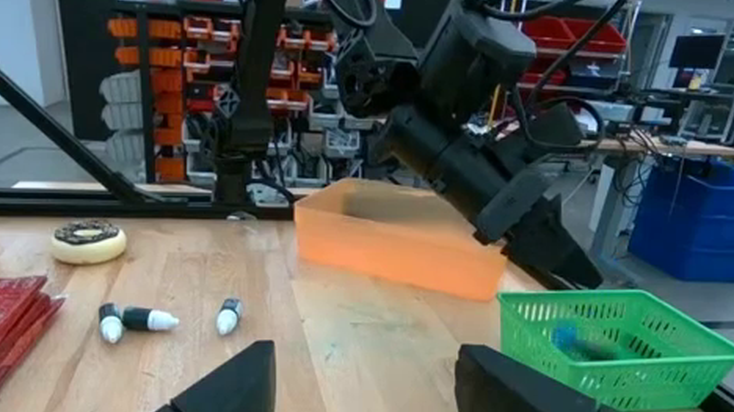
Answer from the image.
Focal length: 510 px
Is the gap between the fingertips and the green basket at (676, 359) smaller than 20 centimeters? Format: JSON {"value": false}
